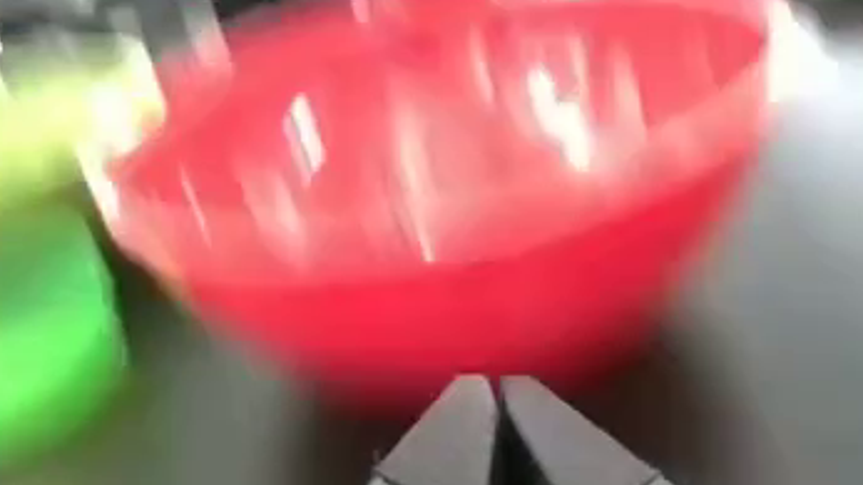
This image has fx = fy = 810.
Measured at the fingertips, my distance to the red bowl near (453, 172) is 11.6 in.
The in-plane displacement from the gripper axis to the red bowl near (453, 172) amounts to 0.5 in right and 1.5 in down.
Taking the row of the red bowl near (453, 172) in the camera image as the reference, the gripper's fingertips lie below it.
